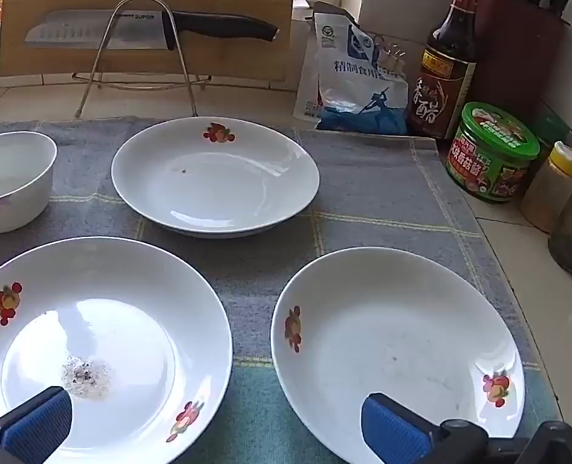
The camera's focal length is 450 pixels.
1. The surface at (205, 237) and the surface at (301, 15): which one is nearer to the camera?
The surface at (205, 237).
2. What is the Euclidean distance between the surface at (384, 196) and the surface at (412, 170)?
80 mm.
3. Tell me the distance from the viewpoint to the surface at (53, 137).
446 mm.
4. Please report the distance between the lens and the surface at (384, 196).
461 mm.
